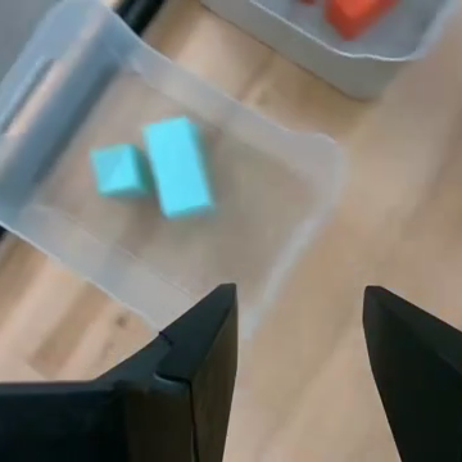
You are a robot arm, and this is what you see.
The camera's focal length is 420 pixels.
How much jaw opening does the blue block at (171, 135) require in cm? 3.3
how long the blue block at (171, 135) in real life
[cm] 6.2
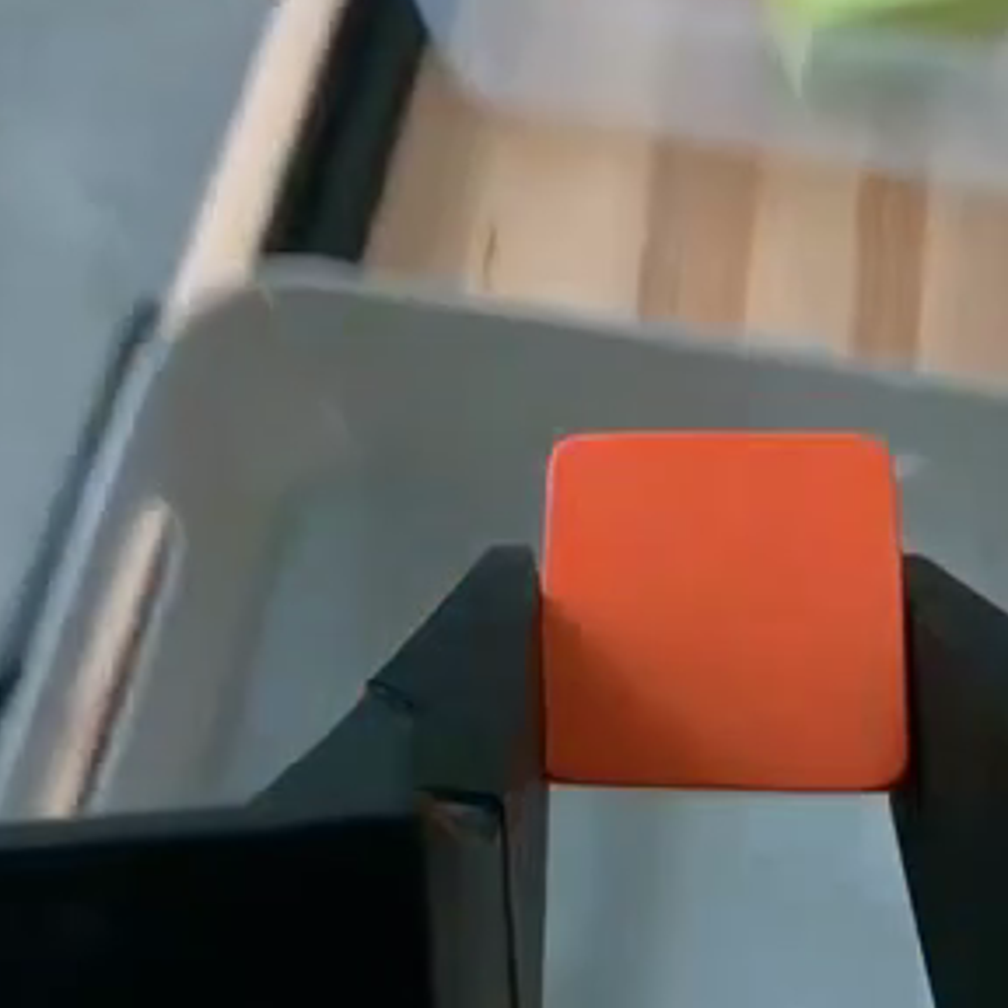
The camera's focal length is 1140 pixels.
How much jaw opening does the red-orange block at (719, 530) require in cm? 2.9
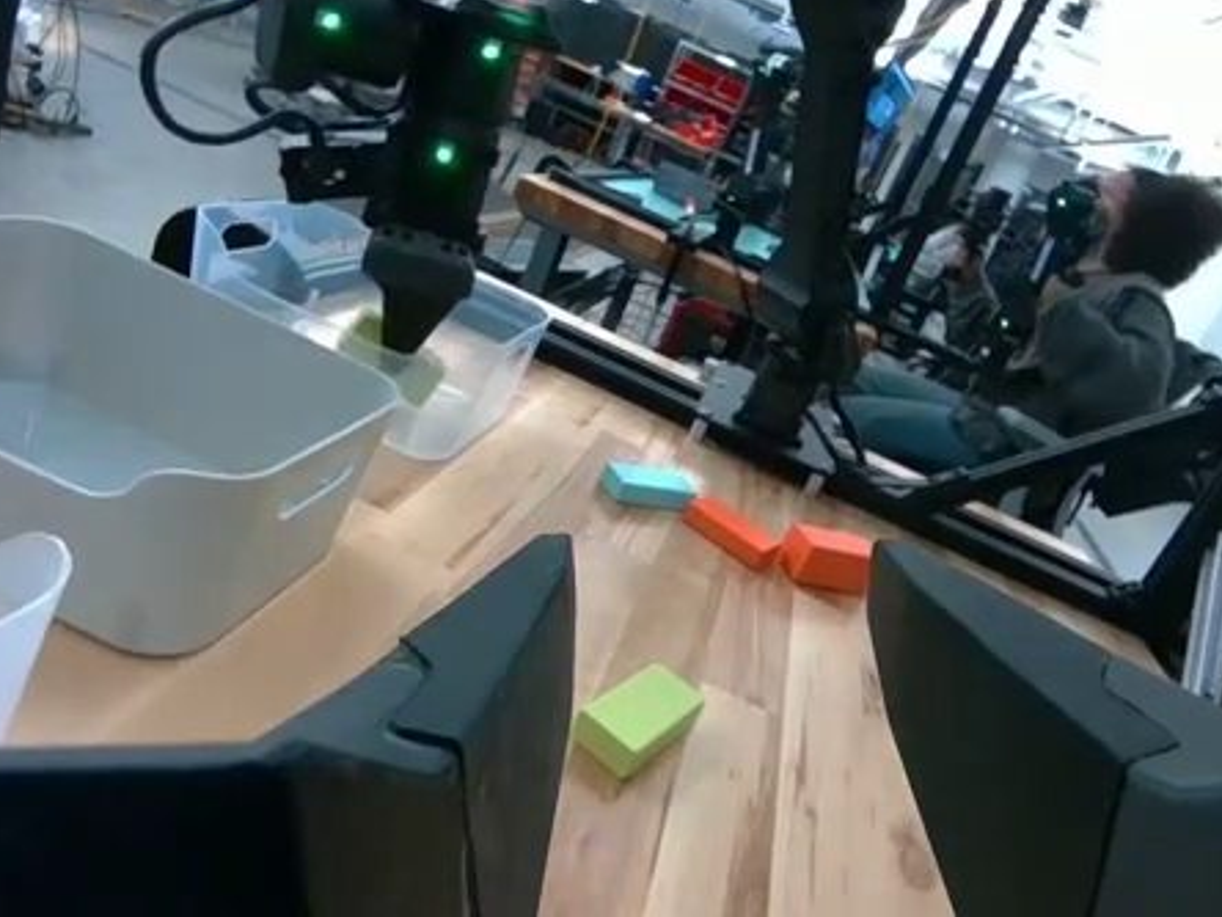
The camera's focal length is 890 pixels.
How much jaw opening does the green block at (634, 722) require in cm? 3.0
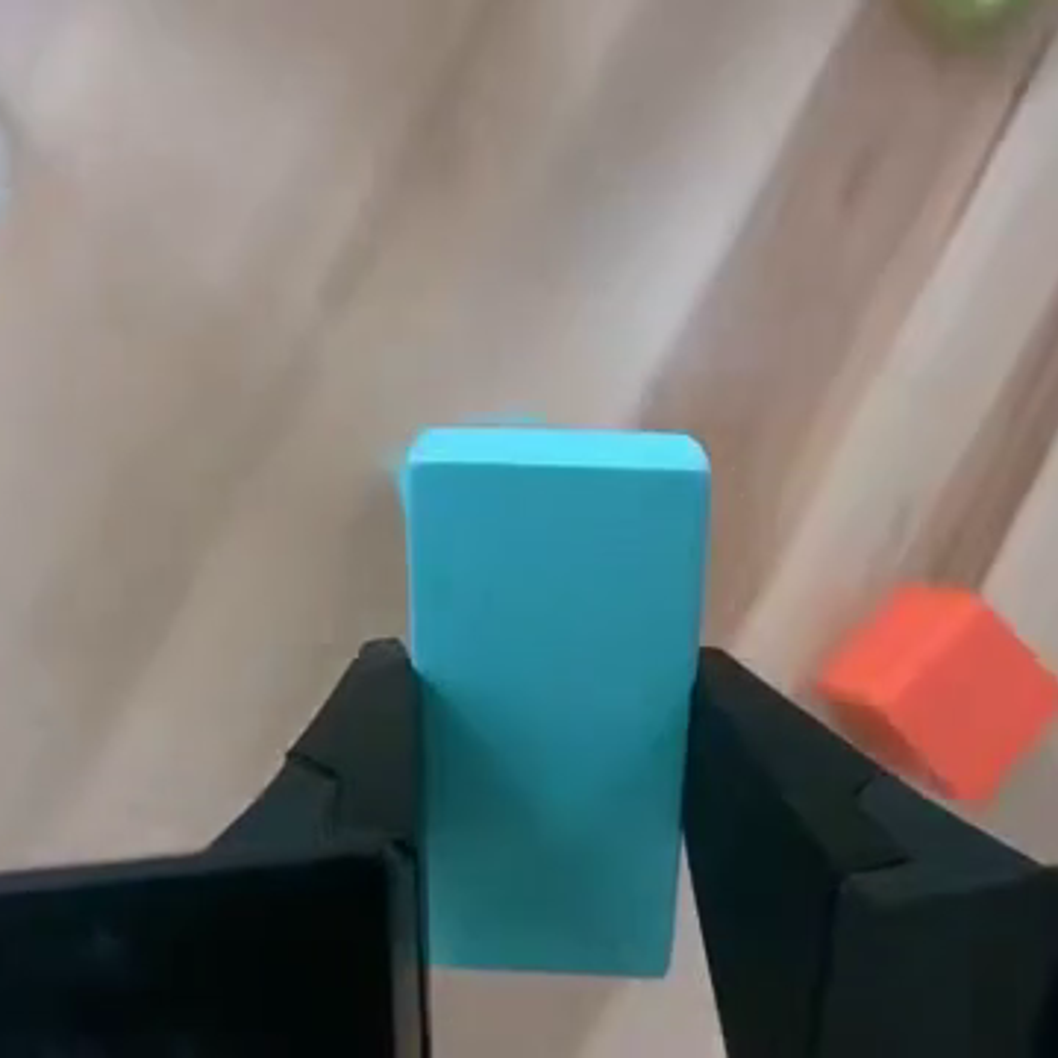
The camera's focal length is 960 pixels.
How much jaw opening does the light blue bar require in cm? 2.6
